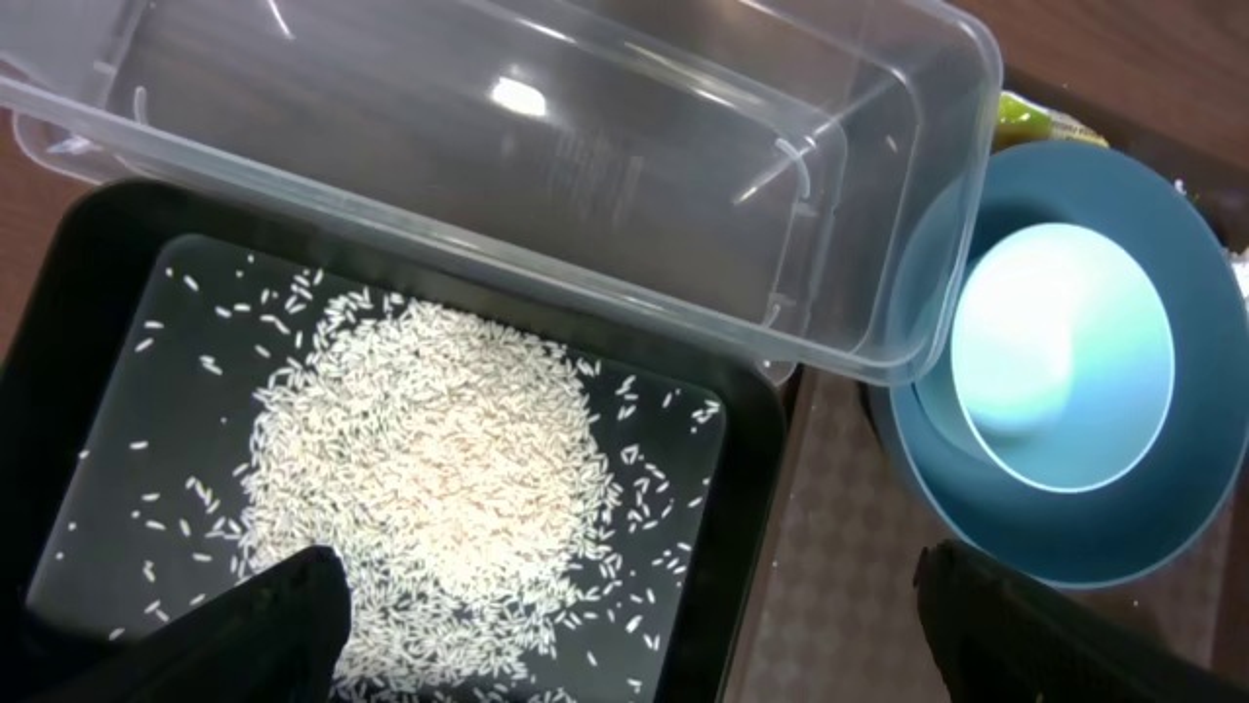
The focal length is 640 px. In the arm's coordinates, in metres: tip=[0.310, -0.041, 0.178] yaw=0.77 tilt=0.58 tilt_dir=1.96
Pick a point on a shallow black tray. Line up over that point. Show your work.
Shallow black tray: pixel (123, 225)
Spot straight below the gripper: (524, 462)
Offset right in the picture ≈ -0.151 m
Offset up in the picture ≈ 0.090 m
Picture right, in the arm's axes = (cos(yaw), sin(yaw)) = (cos(0.77), sin(0.77)) = (0.718, 0.696)
Picture up, in the arm's axes = (-sin(yaw), cos(yaw)) = (-0.696, 0.718)
Move = offset right × picture right + offset up × picture up = -0.151 × (0.718, 0.696) + 0.090 × (-0.696, 0.718) = (-0.171, -0.040) m
Target = tip + move = (0.310, -0.041) + (-0.171, -0.040) = (0.139, -0.081) m
Length of the move = √((-0.171)² + (-0.040)²) = 0.176 m
Already lined up (within 0.02 m)? 0.176 ≥ 0.02, so no
